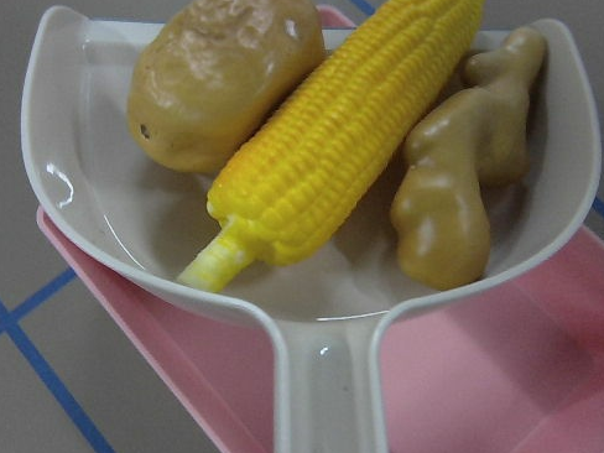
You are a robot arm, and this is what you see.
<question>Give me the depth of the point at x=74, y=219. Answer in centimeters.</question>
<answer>The depth is 20.1cm.</answer>
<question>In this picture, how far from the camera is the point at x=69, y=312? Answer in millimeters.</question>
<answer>The camera is 418mm from the point at x=69, y=312.</answer>
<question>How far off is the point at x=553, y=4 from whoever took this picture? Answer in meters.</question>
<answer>I'd estimate 0.522m.</answer>
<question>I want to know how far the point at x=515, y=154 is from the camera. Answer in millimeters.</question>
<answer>Estimated at 232mm.</answer>
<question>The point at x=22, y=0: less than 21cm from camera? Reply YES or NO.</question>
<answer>NO</answer>
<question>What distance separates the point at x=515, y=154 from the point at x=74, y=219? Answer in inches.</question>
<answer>Somewhere around 6.7in.</answer>
